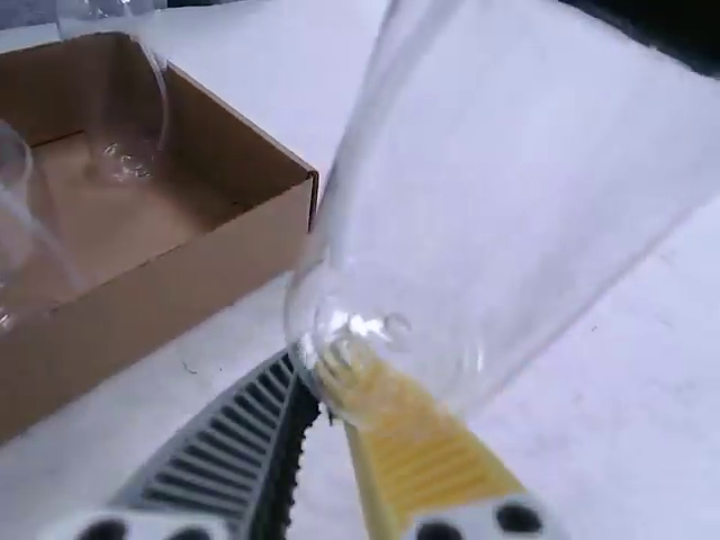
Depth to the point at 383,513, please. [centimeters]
around 8.3 centimeters
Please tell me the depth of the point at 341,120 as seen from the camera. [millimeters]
around 432 millimeters
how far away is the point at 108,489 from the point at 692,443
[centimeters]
around 25.6 centimeters
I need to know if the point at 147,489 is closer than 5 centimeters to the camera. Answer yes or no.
no
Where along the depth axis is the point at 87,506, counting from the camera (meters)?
around 0.183 meters
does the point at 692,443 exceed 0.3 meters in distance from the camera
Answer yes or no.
no
